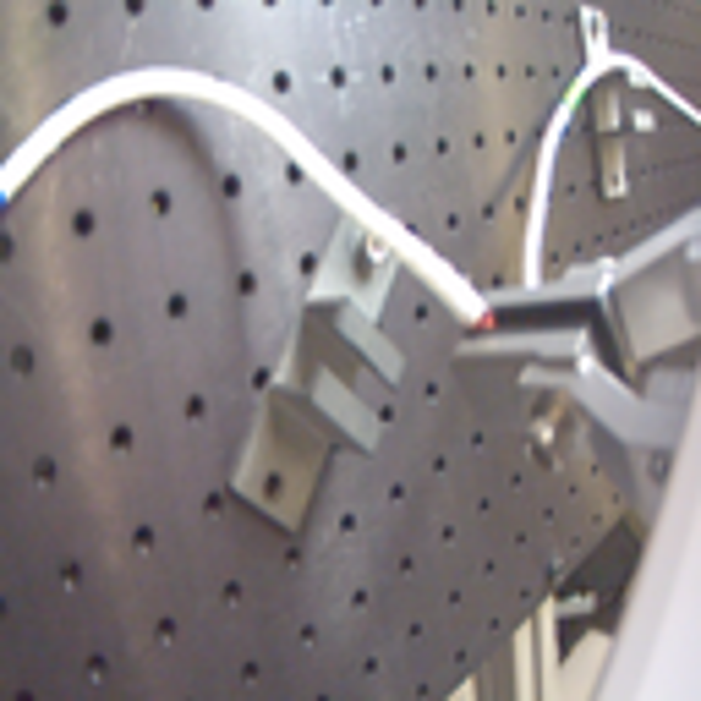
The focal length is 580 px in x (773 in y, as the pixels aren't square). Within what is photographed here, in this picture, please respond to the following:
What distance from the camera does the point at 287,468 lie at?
0.635ft

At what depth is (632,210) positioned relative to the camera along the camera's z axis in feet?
1.142

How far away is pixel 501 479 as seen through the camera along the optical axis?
0.878 feet

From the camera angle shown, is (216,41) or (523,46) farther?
(523,46)

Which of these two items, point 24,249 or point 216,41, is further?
point 216,41

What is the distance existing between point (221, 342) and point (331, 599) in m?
0.085

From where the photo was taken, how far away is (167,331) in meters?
0.170

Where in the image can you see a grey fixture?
(314,391)

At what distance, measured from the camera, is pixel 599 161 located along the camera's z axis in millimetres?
317

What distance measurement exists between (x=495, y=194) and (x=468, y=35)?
58mm

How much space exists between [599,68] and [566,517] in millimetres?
200

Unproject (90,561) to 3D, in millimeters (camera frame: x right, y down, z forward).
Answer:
(-79, 47, 156)

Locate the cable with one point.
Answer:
[232, 95]

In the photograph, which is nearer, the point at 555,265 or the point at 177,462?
the point at 177,462

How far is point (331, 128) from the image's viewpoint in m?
0.205

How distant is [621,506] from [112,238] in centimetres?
32.7

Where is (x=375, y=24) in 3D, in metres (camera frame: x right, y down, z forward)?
(0.008, -0.099, 0.215)

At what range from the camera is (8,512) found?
141 millimetres

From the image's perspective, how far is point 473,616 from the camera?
0.852 feet
